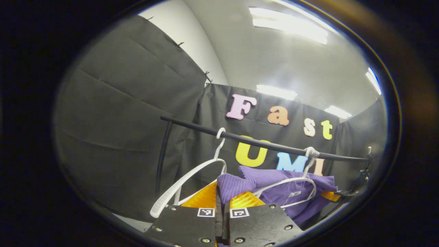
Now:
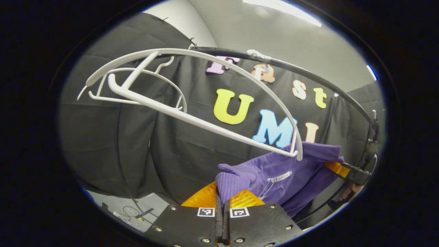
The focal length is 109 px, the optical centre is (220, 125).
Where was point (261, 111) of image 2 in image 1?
[278, 154]
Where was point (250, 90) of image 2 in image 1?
[267, 134]
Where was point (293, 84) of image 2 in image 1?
[304, 123]
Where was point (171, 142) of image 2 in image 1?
[196, 185]
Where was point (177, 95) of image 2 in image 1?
[200, 141]
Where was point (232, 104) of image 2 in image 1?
[252, 149]
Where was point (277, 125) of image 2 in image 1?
[292, 163]
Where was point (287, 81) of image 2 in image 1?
[299, 119]
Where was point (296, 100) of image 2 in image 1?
[307, 137]
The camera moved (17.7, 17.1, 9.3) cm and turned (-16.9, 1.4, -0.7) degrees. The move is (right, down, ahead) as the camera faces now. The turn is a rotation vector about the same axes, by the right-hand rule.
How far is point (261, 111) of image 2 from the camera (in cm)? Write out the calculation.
In image 1: (278, 154)
Lens distortion: too large to triangulate
Depth ≈ 85.2 cm
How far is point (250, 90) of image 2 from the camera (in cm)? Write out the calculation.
In image 1: (267, 134)
Lens distortion: too large to triangulate
Depth ≈ 91.0 cm
